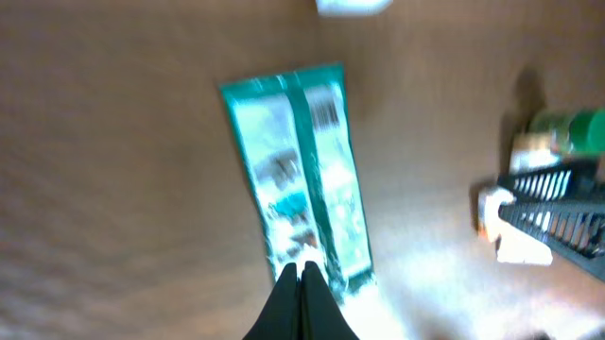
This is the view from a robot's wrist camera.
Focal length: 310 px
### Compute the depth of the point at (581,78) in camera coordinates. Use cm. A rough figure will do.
Approx. 56 centimetres

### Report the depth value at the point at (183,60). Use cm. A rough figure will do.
Approx. 31 centimetres

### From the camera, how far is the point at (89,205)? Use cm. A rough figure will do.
Approx. 29 centimetres

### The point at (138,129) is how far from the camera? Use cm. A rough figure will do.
Approx. 30 centimetres

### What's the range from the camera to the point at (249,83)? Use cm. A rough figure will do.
Approx. 33 centimetres

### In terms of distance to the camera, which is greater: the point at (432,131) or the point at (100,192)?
The point at (432,131)

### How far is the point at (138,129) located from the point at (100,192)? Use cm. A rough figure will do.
Approx. 7 centimetres

